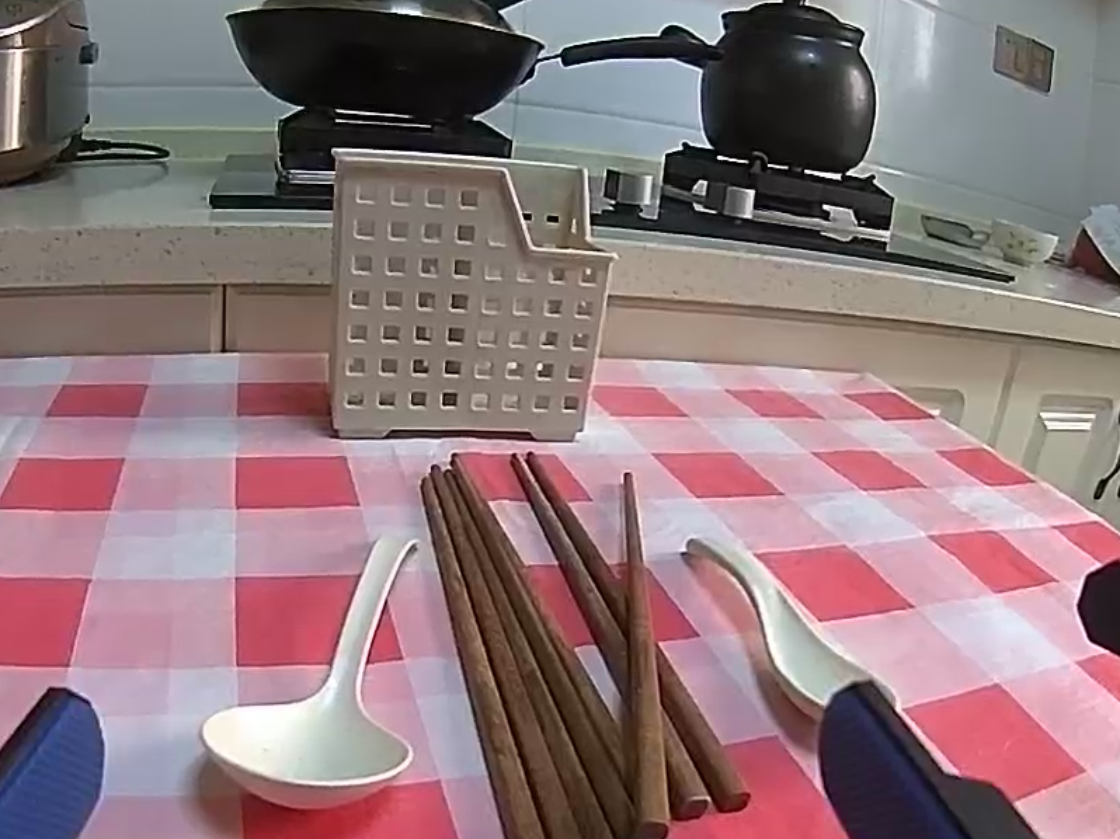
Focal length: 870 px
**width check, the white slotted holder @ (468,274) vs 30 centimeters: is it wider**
No

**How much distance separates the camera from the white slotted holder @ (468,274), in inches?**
It's about 17.2 inches away.

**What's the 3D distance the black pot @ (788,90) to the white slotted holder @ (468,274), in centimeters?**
Approximately 61.1 centimeters.

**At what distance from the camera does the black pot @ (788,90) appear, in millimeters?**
Roughly 835 millimeters.

